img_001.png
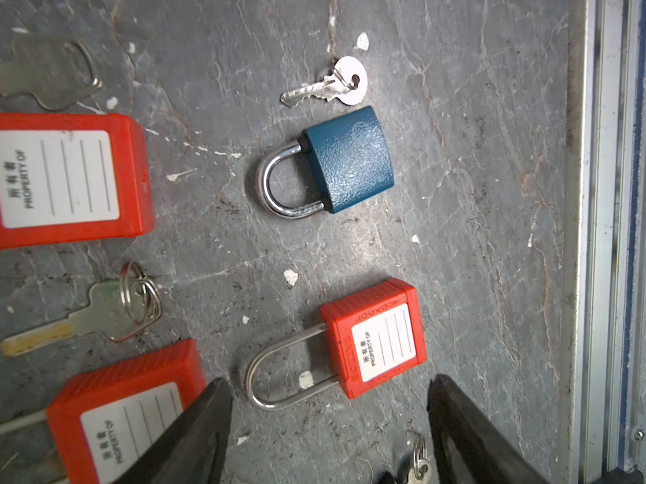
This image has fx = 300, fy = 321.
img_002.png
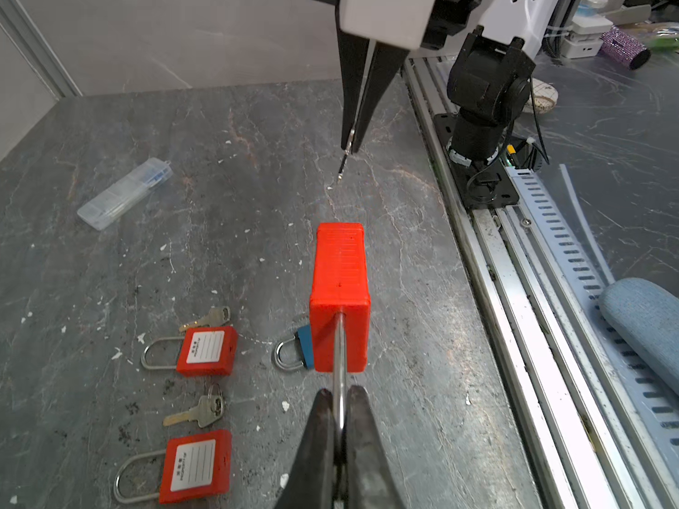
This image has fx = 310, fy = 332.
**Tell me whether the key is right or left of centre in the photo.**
Left.

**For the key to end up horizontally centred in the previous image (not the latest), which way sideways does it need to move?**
Right.

